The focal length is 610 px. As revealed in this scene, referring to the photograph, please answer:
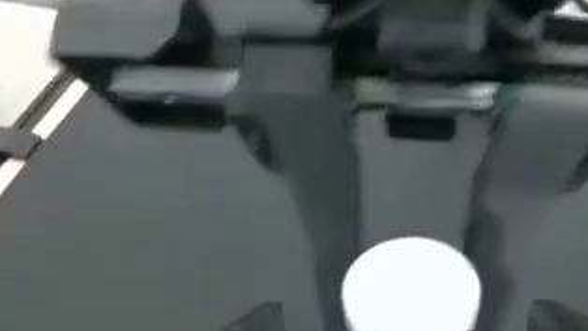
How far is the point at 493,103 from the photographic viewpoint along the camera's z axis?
0.506ft

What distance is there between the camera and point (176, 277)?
40.3 centimetres

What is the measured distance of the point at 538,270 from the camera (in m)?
0.389

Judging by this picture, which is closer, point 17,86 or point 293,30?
point 293,30

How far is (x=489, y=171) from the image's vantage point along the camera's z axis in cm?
14.0

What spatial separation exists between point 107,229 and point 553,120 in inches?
14.24

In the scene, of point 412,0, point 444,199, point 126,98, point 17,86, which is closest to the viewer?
point 412,0

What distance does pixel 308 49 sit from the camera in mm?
154

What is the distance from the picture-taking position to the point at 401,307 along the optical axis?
0.121 m

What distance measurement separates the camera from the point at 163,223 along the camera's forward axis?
43.6 cm

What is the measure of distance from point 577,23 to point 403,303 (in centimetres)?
52.8

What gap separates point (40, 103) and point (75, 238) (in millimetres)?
161

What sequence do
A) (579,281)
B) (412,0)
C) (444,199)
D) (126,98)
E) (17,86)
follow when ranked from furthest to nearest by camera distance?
(17,86) > (444,199) > (579,281) > (126,98) > (412,0)

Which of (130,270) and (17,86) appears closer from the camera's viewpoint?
(130,270)

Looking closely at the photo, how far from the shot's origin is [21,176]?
0.478 m

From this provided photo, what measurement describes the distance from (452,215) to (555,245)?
74 millimetres

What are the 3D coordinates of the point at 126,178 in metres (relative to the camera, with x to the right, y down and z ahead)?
(-0.125, 0.011, 0.470)

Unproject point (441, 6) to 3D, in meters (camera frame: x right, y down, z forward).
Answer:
(0.034, -0.036, 0.140)

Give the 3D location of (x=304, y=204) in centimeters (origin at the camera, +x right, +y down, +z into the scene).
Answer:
(0.3, 1.0, 15.1)

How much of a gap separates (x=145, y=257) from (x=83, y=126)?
0.154m

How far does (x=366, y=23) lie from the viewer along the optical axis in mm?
151

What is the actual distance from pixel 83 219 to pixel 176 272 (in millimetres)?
87

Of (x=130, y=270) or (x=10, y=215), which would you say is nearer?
(x=130, y=270)
